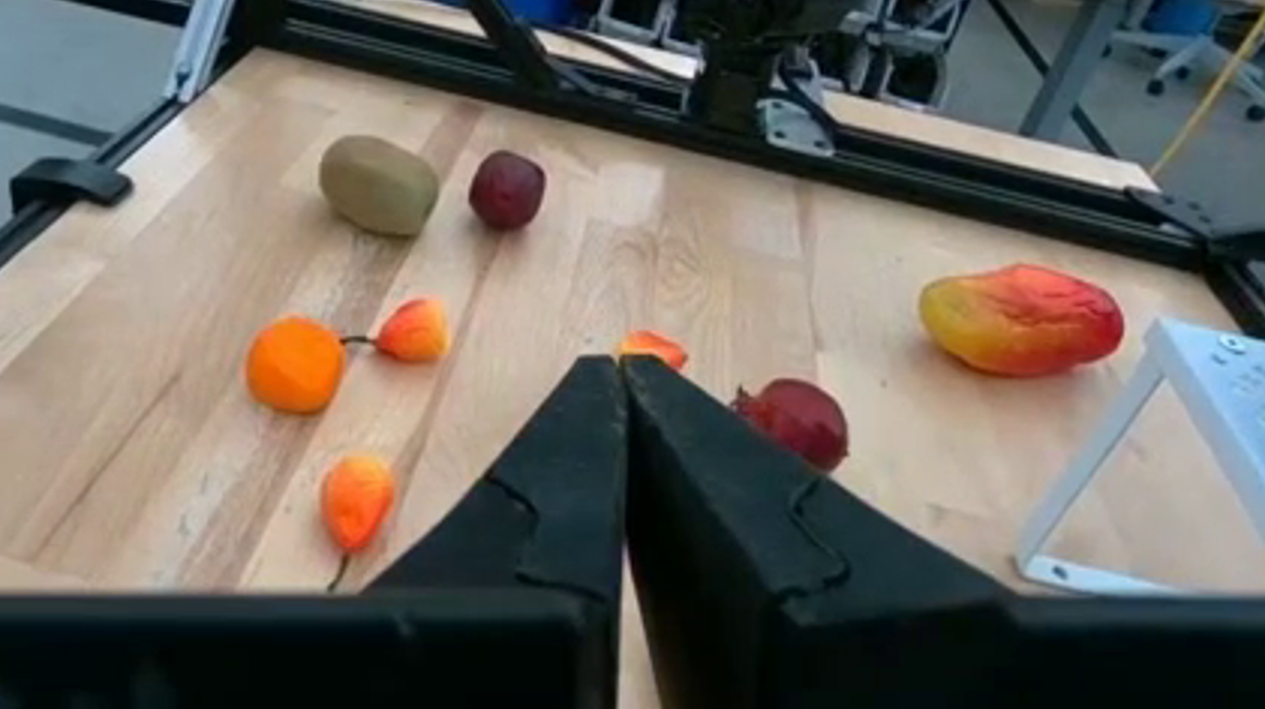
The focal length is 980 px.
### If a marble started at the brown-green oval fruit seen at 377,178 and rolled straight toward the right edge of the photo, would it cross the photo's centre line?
yes

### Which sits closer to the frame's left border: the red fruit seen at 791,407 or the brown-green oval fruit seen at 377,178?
the brown-green oval fruit

